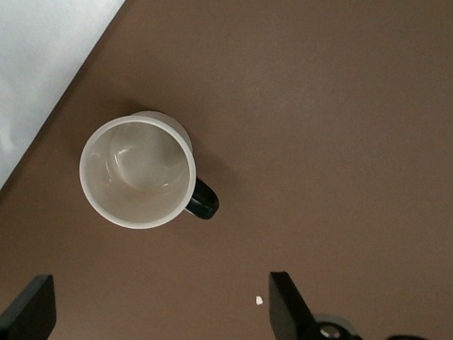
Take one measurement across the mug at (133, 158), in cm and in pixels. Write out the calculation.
Physical span ~ 9.2 cm
Edges: (115, 118), (163, 224)
Span in the image = sqrt((163 - 115)**2 + (224 - 118)**2) = 116 px
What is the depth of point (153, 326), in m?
0.413
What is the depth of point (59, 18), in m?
0.356
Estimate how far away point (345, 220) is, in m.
0.381
